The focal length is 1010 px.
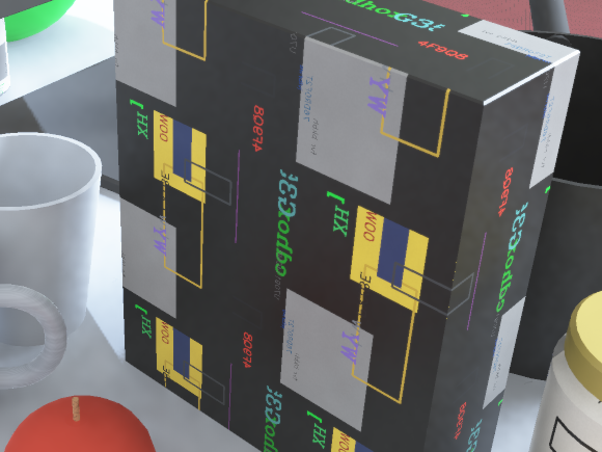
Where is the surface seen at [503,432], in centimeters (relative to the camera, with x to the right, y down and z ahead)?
(9.7, 9.9, 48.2)

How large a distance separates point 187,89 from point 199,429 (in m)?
0.16

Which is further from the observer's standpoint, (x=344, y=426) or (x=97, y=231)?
(x=97, y=231)

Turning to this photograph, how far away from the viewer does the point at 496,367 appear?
1.372 feet

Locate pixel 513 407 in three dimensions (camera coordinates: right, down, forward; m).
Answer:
(0.105, 0.089, 0.498)

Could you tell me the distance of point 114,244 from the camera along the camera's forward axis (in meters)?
0.60

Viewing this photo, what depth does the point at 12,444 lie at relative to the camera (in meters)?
0.39

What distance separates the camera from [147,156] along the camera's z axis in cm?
43.3

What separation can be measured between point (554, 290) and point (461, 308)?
140 millimetres

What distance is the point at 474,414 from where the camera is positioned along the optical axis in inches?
16.53

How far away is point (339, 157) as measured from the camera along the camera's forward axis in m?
0.36

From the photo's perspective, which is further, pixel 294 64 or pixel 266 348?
pixel 266 348

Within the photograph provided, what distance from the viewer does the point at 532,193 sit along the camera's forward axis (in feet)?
1.23

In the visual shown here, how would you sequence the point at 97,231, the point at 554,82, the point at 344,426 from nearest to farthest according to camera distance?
the point at 554,82 < the point at 344,426 < the point at 97,231

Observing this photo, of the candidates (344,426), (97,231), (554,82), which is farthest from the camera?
(97,231)

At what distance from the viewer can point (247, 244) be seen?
0.41 m

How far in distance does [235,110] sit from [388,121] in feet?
0.24

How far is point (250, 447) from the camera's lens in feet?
1.52

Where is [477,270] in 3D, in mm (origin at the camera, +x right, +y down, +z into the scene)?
(63, 16, 361)

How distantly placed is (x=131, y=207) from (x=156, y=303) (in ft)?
0.16

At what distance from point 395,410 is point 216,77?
0.478 ft

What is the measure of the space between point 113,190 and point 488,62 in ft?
1.17
